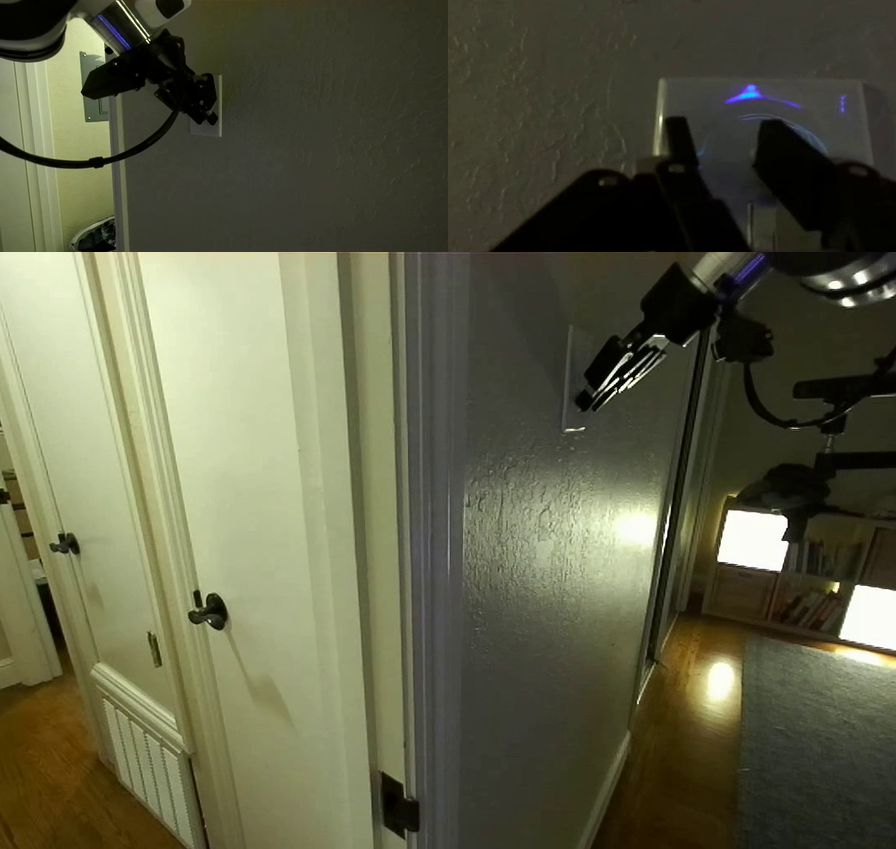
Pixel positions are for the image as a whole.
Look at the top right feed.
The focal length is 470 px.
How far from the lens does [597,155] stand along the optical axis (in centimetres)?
18.6

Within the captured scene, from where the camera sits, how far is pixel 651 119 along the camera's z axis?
0.623 ft

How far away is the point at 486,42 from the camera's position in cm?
21.1

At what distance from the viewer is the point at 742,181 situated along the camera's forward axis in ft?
0.584

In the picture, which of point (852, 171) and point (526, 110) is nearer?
point (852, 171)

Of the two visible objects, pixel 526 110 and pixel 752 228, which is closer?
pixel 752 228

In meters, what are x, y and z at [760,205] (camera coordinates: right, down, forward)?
(0.032, 0.029, 0.175)

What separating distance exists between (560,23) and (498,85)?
40mm

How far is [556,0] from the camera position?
8.53 inches

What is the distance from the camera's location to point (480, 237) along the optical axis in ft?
0.581

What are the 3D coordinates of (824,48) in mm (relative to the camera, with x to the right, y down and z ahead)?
(62, -32, 196)

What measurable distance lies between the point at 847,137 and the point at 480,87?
0.154m

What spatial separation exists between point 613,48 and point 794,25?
79 millimetres

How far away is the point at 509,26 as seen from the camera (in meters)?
0.214

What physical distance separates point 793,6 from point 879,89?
50 mm

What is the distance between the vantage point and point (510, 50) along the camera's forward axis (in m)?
0.208

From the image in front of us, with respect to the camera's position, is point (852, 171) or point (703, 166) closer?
point (852, 171)

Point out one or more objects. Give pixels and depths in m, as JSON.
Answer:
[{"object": "toggle", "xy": [763, 226], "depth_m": 0.173}]
